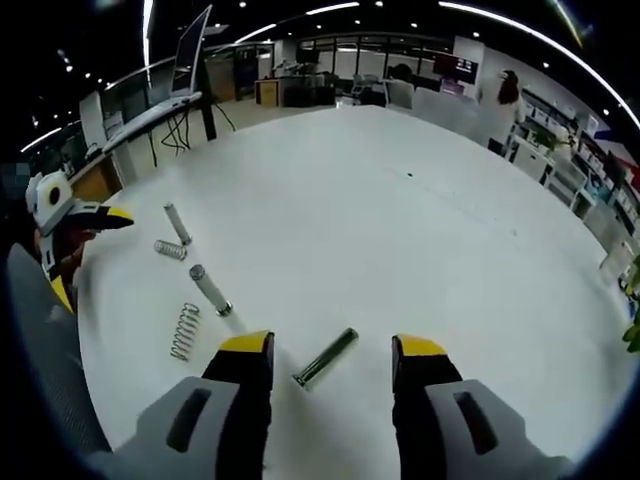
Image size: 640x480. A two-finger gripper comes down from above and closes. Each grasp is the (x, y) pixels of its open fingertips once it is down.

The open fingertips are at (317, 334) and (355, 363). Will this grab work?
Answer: Yes

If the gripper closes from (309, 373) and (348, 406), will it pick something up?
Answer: No

